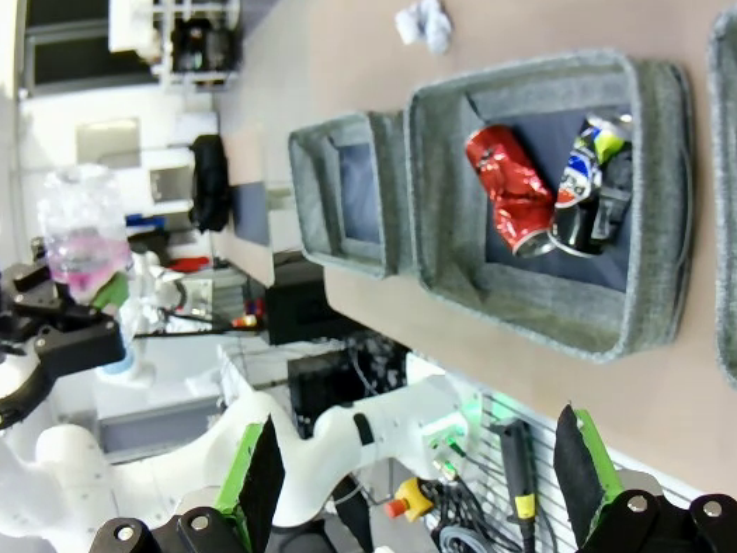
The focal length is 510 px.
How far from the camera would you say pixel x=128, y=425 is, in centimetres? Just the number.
482.6

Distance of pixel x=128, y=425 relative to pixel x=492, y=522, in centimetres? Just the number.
496.6

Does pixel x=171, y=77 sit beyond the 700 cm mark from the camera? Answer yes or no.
No.

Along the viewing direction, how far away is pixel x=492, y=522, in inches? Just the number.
32.6

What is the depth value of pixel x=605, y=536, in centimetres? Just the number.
8.7

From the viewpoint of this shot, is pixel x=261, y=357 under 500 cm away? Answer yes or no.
Yes.

